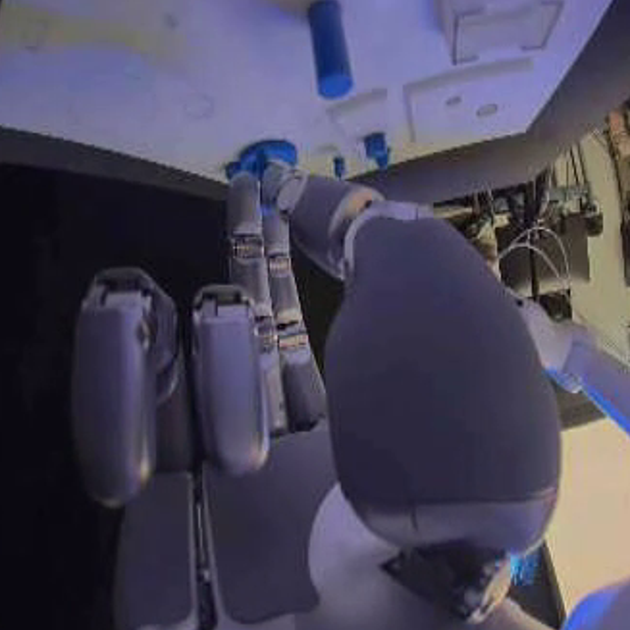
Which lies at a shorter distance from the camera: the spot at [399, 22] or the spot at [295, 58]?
the spot at [399, 22]
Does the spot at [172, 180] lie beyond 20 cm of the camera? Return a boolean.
true
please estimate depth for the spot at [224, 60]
~11.8 cm
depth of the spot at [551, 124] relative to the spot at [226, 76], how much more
~8.6 cm
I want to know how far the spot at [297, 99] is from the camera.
~16.7 cm
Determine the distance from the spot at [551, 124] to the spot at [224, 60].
~39.8 cm
